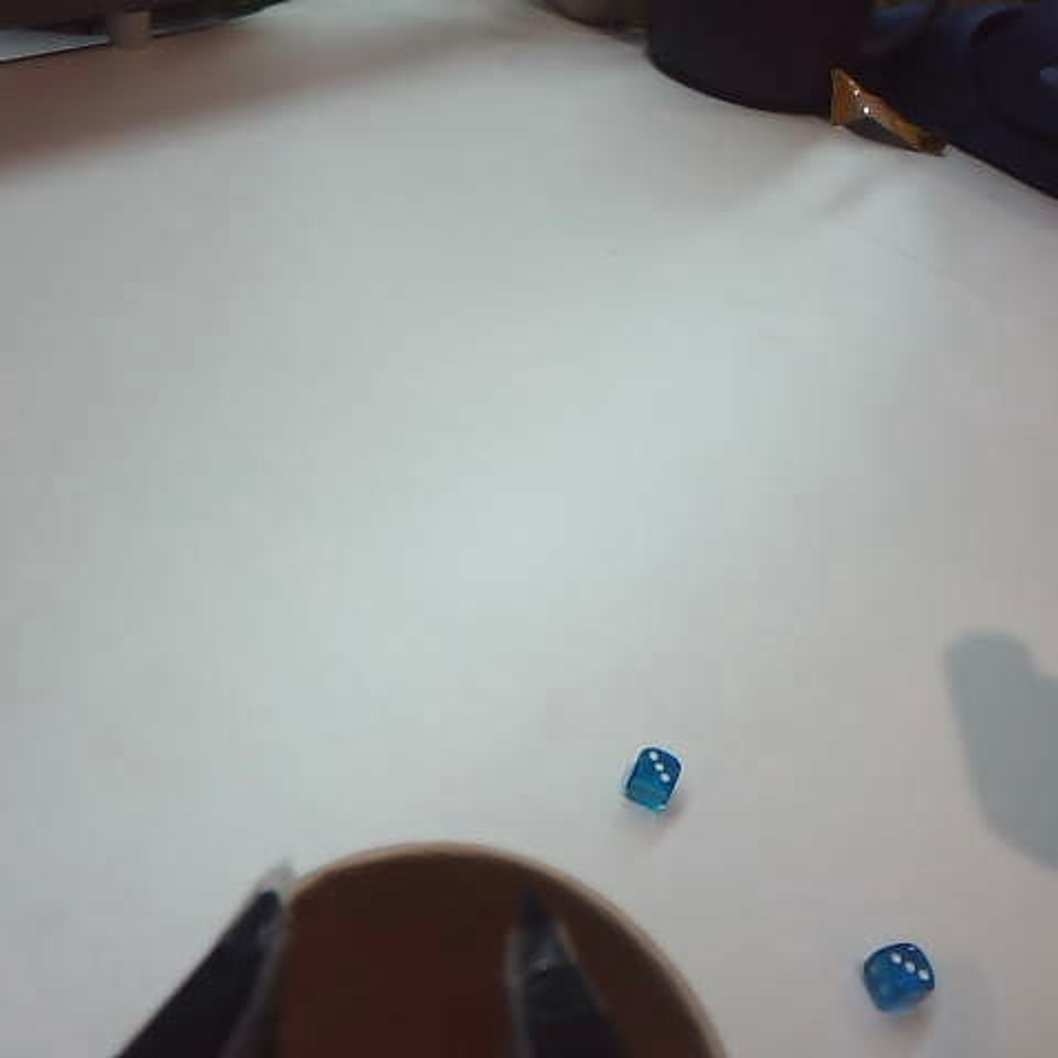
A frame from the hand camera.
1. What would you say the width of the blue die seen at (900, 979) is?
16 mm.
